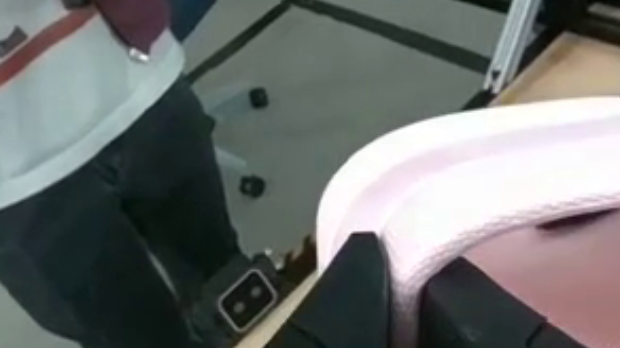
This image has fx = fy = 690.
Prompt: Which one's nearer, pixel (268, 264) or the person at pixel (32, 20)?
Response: Pixel (268, 264), I think.

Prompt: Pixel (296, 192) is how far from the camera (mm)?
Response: Close to 1886 mm.

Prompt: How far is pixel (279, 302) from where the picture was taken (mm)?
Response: Estimated at 588 mm.

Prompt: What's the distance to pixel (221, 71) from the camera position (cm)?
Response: Around 241.4 cm.

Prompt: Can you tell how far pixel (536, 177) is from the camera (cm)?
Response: About 10.1 cm from the camera.

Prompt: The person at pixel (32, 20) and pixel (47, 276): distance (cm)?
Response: About 29.9 cm apart.

